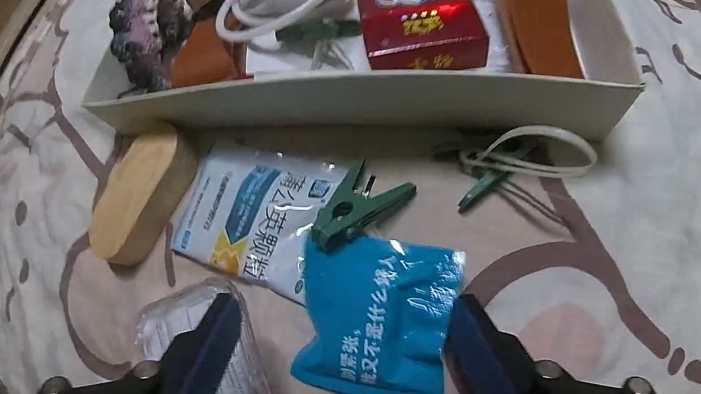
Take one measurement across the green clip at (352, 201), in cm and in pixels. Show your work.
Physical size ~ 2.2 cm
Edges: (337, 186), (375, 224)
Size in the image = sqrt((375 - 337)**2 + (224 - 186)**2) = 54 px
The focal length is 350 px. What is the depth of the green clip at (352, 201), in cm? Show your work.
Depth = focal length * physical size / size in the image = 350 * 2.2 / 54 = 14.3 cm
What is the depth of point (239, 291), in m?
0.158
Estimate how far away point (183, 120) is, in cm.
18.0
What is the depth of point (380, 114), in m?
0.154
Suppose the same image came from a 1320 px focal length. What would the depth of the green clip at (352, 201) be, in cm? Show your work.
Depth = focal length * physical size / size in the image = 1320 * 2.2 / 54 = 53.8 cm
